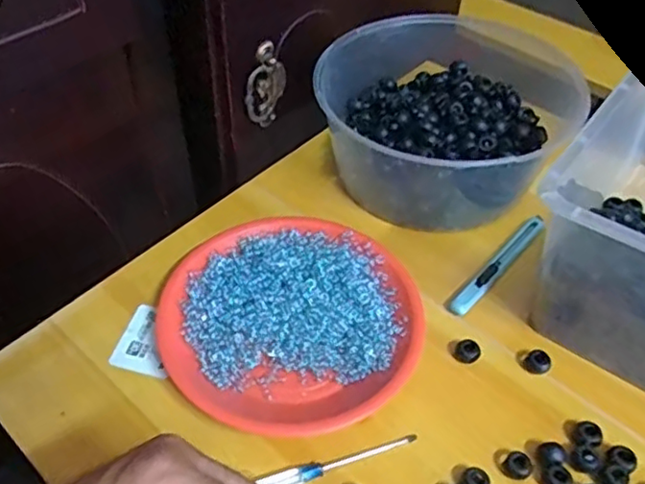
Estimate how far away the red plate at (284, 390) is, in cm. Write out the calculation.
Opposite edges: (155, 328), (426, 328)
True size across the view ≈ 21.2 cm
Size in the image = 426 - 155 = 271 px
Focal length ≈ 620 px
Depth = focal length · true size / size in the image = 620 · 21.2 / 271 = 48.5 cm
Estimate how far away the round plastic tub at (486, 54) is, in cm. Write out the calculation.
Opposite edges: (313, 93), (590, 93)
True size across the view ≈ 26.7 cm
Size in the image = 590 - 313 = 277 px
Depth = focal length · true size / size in the image = 620 · 26.7 / 277 = 59.8 cm
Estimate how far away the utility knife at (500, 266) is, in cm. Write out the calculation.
Opposite edges: (543, 219), (451, 312)
True size across the view ≈ 11.1 cm
Size in the image = √((543 - 451)² + (312 - 219)²) = 131 px
Depth = focal length · true size / size in the image = 620 · 11.1 / 131 = 52.5 cm
